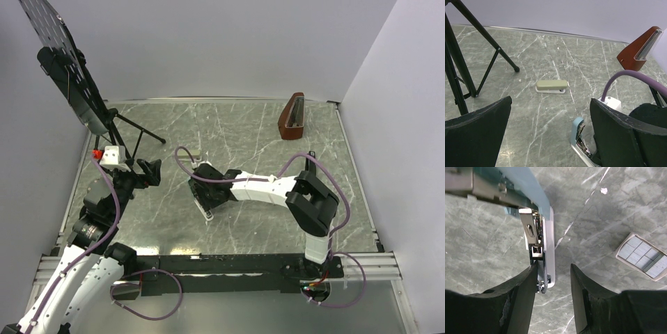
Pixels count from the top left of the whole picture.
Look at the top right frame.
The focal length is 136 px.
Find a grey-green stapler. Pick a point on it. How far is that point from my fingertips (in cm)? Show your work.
Where the fingertips would meet: pixel (550, 100), depth: about 14.9 cm
Grey-green stapler: pixel (552, 86), depth: about 44.2 cm
Ahead = object depth - fingertip depth = 44.2 - 14.9 = 29.3 cm
Right of the fingertips: about -0.6 cm
Down from the fingertips: about -1.0 cm
Total distance = sqrt(ahead^2 + right^2 + down^2) = sqrt(29.3^2 + (-0.6)^2 + (-1.0)^2) = 29.3 cm
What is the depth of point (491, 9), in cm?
55.7
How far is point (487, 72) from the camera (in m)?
0.358
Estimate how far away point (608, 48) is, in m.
0.729
